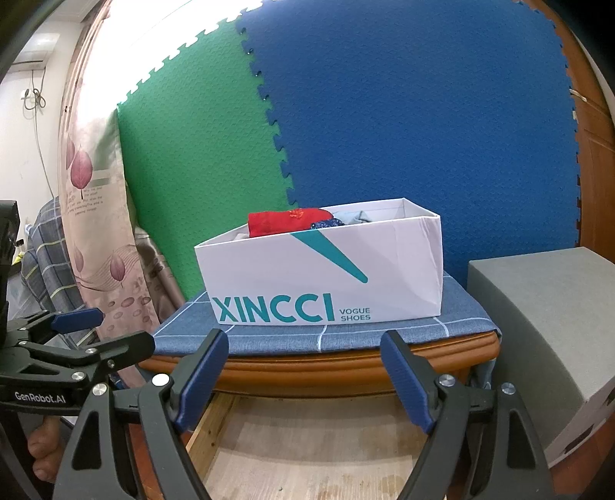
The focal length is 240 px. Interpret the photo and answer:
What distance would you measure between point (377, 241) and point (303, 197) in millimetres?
422

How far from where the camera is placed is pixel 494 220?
0.483 meters

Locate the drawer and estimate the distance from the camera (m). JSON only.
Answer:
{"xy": [307, 442], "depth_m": 0.325}

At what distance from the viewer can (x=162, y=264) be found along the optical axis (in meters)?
0.771

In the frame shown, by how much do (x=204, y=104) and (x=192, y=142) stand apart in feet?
0.420

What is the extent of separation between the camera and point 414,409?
2.78 inches

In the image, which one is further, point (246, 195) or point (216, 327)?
point (246, 195)

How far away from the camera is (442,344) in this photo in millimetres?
194

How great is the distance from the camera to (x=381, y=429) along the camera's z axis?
0.316 meters

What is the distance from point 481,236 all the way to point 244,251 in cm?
61.1

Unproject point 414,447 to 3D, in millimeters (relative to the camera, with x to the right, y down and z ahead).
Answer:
(177, 288, 262)

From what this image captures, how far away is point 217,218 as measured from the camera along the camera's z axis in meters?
0.691

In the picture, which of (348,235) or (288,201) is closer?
(348,235)

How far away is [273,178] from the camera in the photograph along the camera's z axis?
60.8 cm

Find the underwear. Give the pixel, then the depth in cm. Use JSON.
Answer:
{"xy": [286, 221], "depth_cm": 33.5}

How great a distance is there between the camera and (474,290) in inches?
16.01

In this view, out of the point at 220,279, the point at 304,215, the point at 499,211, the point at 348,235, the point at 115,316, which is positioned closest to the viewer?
the point at 348,235

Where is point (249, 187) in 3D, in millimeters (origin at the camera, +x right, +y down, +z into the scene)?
(-153, -223, 631)

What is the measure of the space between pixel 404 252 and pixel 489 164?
1.663 feet

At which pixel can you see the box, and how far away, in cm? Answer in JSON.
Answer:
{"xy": [327, 277], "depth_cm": 25.2}
